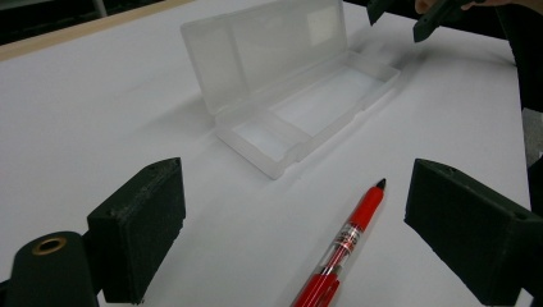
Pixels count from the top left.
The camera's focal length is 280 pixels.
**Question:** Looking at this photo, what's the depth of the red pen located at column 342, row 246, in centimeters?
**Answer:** 17

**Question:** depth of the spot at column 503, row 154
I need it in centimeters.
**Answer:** 25

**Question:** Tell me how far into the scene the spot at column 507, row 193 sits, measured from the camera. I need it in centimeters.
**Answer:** 22

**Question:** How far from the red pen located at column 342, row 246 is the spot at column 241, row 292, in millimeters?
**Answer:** 65

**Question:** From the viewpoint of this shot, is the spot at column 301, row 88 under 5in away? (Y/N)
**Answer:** N.

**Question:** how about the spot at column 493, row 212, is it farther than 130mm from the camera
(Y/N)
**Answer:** N.

